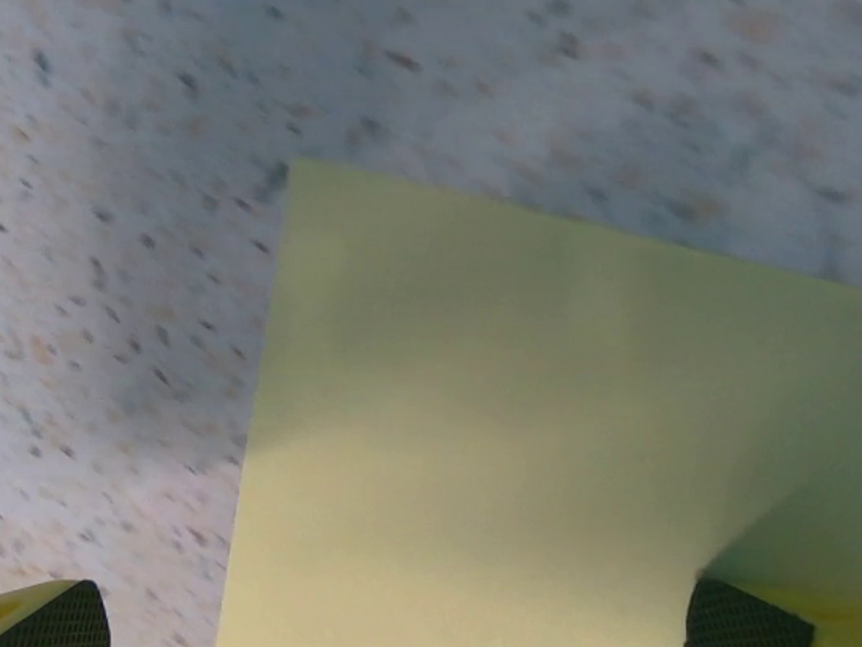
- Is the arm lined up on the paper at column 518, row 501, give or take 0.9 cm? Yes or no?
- no
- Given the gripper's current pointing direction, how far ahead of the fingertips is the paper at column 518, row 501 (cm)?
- around 1.0 cm
